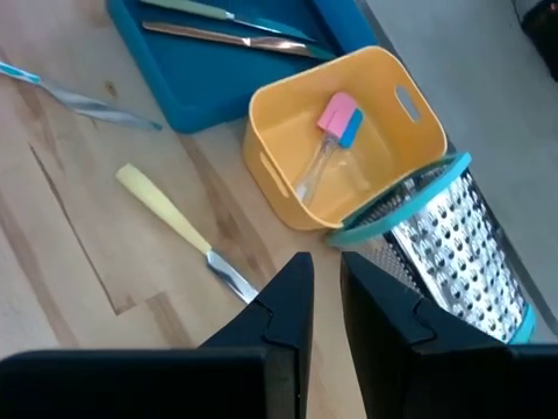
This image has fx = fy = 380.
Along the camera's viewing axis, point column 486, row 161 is 70.6 in out.
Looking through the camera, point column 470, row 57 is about 77.1 in away.
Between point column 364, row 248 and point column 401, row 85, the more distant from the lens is point column 401, row 85.
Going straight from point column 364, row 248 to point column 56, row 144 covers 11.5 in.
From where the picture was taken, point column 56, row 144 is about 13.5 in away.
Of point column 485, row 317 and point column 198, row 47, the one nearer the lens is point column 485, row 317.
